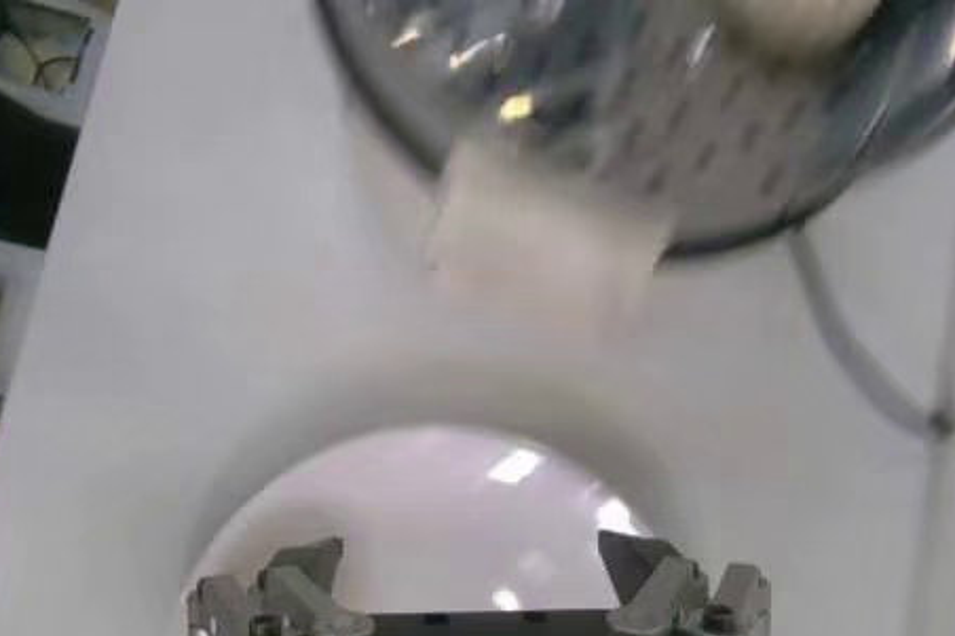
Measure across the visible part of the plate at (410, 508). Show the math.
True span: about 23.7 cm
Edge pixels: (233, 520), (632, 520)
Span in the image = 632 - 233 = 399 px
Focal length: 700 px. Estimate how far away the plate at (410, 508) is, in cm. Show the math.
Distance = focal length * true span / span in the image = 700 * 23.7 / 399 = 41.6 cm
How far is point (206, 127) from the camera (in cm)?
44.5
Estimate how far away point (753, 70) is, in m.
0.317
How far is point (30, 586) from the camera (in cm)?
40.9
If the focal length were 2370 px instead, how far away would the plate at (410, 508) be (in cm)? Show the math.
Distance = focal length * true span / span in the image = 2370 * 23.7 / 399 = 140.8 cm
